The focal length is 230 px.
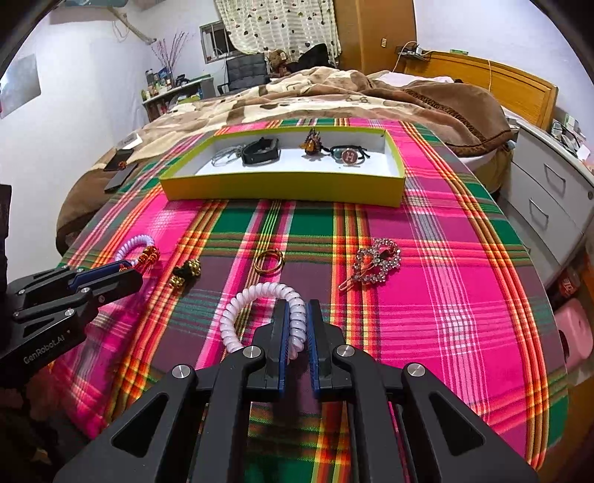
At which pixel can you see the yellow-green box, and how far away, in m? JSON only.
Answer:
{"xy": [282, 190], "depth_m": 0.219}

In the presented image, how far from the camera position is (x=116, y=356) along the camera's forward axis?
0.12 m

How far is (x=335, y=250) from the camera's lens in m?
0.18

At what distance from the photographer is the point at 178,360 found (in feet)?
0.40

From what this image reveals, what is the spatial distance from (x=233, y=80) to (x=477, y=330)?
2816mm

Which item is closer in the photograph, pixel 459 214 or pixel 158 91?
pixel 459 214

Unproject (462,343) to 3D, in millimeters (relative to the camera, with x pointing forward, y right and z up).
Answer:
(108, 107, -60)

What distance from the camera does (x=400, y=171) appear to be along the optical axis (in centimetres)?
20.0

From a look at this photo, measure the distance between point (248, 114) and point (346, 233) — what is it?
80.1 cm

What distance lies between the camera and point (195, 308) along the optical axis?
0.493ft

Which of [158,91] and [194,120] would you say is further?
[158,91]

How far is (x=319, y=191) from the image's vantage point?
211 millimetres

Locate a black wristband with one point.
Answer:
(260, 151)

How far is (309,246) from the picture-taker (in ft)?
0.59

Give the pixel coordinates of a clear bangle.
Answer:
[227,152]

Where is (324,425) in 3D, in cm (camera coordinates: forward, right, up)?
(9.1, 1.5, -9.0)

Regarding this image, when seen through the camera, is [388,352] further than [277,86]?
No

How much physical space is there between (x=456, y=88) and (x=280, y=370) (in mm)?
1055

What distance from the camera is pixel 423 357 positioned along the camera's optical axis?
0.11 metres

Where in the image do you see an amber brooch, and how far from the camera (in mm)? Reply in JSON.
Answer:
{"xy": [311, 143], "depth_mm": 278}

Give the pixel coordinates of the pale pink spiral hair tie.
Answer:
(260, 311)

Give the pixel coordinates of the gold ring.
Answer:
[267, 261]

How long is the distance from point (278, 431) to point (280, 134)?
1.164 feet
